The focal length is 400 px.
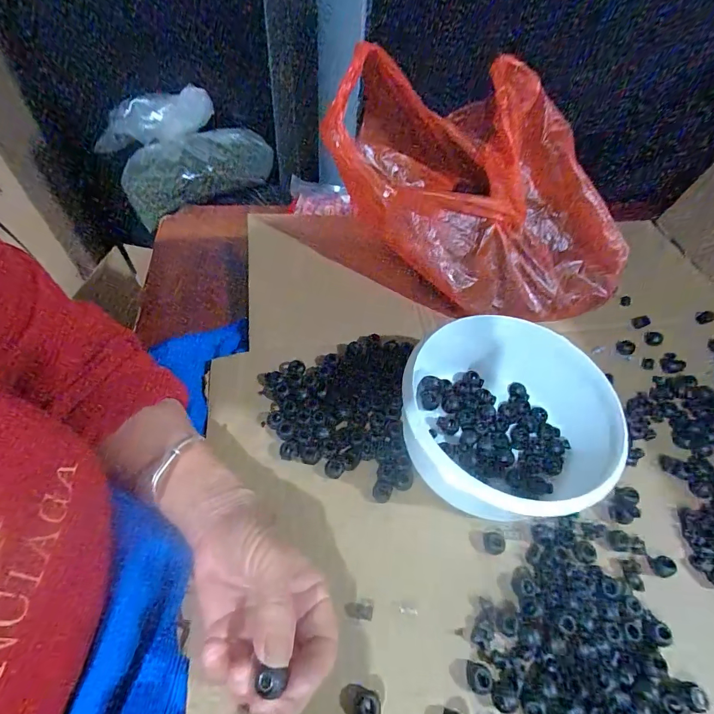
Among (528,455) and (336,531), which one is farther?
(528,455)

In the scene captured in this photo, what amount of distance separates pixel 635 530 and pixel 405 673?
207 mm

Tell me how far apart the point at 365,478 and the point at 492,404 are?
0.136 m

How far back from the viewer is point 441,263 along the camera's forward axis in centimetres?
41.7

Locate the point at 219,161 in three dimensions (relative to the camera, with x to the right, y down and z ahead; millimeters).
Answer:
(-275, -392, 808)

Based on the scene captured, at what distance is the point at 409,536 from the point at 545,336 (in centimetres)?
19.8

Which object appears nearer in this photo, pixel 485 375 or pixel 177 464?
pixel 177 464

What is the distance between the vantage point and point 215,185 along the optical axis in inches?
32.08

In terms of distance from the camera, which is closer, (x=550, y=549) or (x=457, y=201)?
(x=550, y=549)

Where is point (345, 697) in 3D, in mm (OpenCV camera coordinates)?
(-7, 208, 247)

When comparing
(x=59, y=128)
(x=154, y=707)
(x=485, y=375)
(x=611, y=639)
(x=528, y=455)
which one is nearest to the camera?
(x=154, y=707)

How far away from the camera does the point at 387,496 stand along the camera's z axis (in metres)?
0.323

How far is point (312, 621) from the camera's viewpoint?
9.43 inches

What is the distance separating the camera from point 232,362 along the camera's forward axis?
38.6 centimetres

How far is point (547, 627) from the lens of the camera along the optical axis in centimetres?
27.1

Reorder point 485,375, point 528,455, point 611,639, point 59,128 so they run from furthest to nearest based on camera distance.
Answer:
point 59,128 > point 485,375 > point 528,455 > point 611,639

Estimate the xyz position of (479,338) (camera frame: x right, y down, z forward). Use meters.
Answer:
(0.109, -0.017, 0.360)

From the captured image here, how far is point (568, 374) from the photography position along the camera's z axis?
0.344m

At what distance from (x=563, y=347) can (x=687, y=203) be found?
37.6 centimetres

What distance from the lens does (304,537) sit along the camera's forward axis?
0.988 ft

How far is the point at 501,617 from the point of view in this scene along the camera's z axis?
0.280m

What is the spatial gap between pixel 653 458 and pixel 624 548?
91mm

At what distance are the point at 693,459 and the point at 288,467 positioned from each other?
0.351 m
